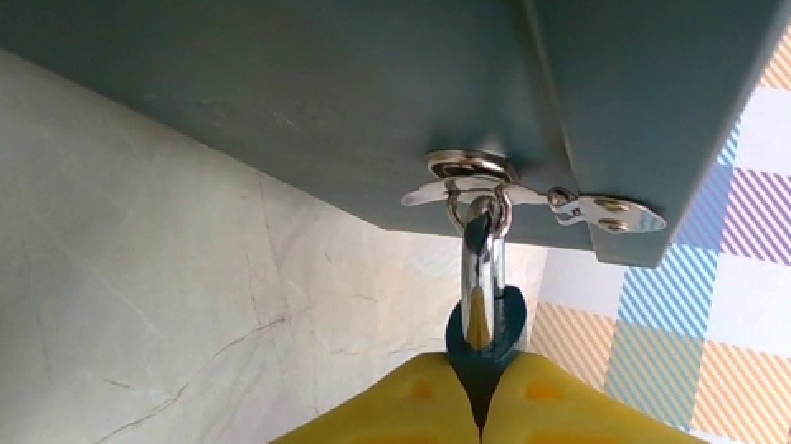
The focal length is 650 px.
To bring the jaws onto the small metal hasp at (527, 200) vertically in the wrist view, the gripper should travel 20 mm up.
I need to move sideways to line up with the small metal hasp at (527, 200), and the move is 8 mm to the right.
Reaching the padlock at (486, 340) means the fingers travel 1 mm to the right, 11 mm up and 0 mm back.
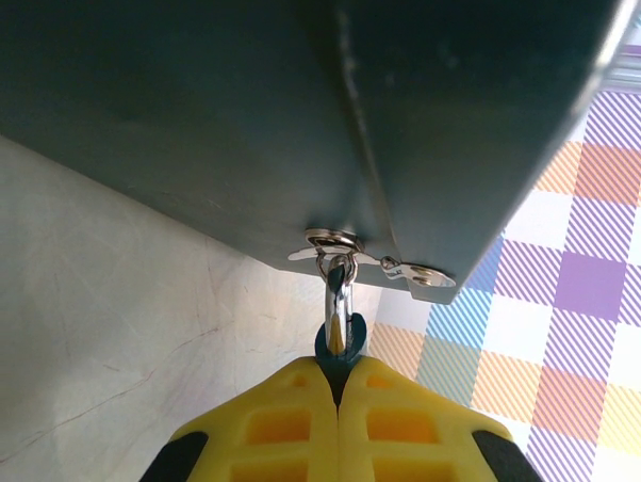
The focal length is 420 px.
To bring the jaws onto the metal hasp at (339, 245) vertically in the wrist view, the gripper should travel 28 mm up.
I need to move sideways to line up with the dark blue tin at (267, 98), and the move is 8 mm to the left.
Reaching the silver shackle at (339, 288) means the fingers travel 0 mm to the right, 21 mm up and 8 mm forward.
